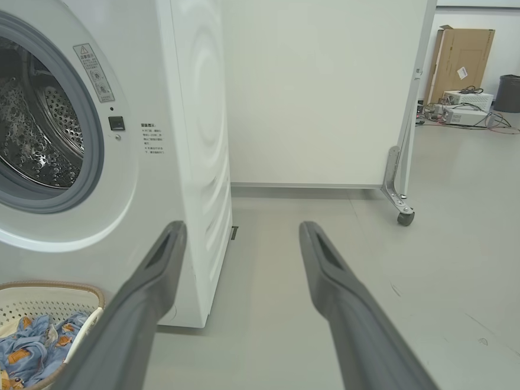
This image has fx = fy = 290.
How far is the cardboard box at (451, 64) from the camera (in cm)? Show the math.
Real size: about 46.8 cm
Edge pixels: (432, 60), (483, 71)
Apparent size = sqrt((483 - 432)^2 + (71 - 60)^2) = 52 px
Distance from the camera = focal length * real size / apparent size = 290 * 46.8 / 52 = 261.0 cm
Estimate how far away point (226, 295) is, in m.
0.73
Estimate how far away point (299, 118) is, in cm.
99.5
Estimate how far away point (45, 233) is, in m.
0.56
